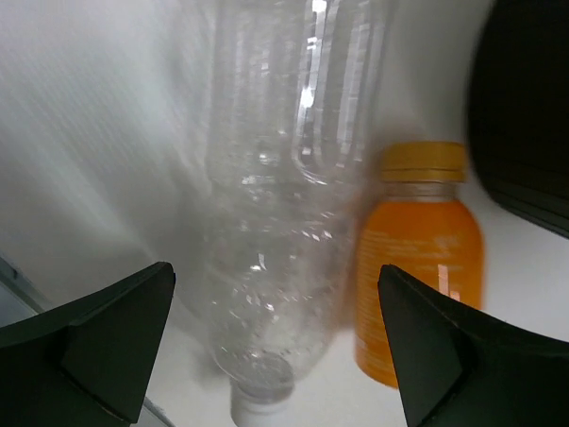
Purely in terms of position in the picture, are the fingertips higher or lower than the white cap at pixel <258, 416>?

Higher

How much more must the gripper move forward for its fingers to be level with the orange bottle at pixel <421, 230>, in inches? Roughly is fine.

1

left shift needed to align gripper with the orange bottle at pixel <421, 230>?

No

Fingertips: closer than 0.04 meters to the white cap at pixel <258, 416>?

No

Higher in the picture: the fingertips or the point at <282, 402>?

The fingertips

